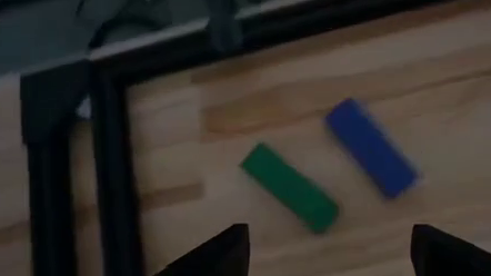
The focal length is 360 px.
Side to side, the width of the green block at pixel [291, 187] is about 1.0 in.
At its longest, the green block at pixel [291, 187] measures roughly 3.1 in.
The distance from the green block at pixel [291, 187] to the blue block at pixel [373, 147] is 2.5 in.
